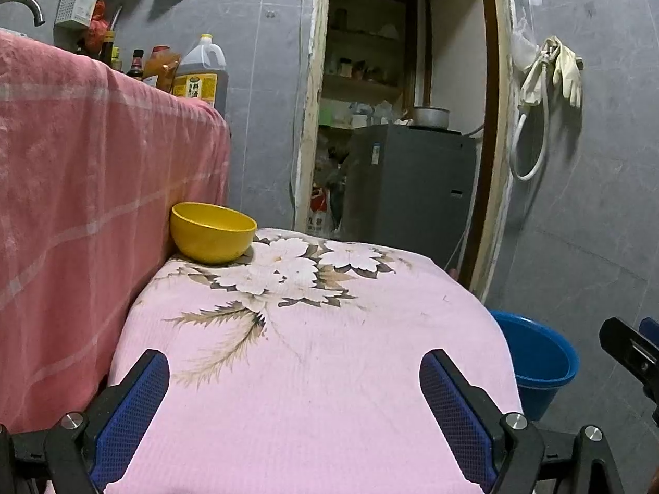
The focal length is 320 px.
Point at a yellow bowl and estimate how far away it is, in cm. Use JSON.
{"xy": [209, 234], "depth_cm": 43.2}
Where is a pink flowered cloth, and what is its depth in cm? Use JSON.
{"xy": [293, 457], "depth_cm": 18.3}
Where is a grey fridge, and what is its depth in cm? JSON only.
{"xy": [409, 184], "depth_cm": 129.6}
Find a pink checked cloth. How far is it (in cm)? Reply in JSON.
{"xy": [29, 175], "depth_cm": 13.3}
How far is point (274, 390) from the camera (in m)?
0.24
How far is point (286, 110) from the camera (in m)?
0.85
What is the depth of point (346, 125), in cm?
205.2
